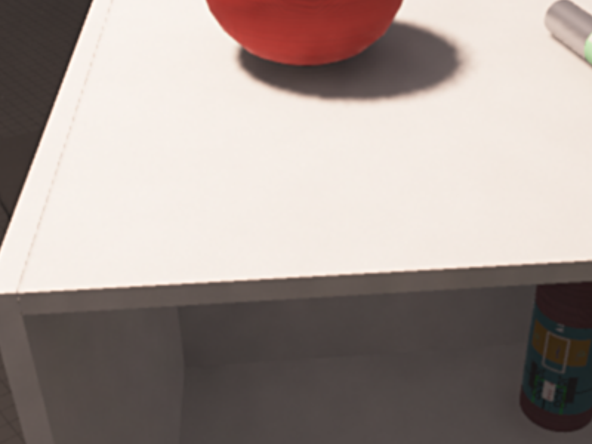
What is the distance between the camera and the spot at (224, 441) (centimetres)? Number only.
53.5
For this image, determine the depth of the spot at (125, 14). (Unit: centimetres) Number only.
36.5
Which object has the greater depth, the bottle @ (567, 352) or the spot at (86, 93)?
bottle @ (567, 352)
what's the real distance the spot at (500, 344) to the bottle @ (567, 352)
(Unit: centimetres) Number only.
10.0
Is the distance from the camera to the spot at (369, 0) smaller than the distance from the camera to the spot at (499, 339)?
yep
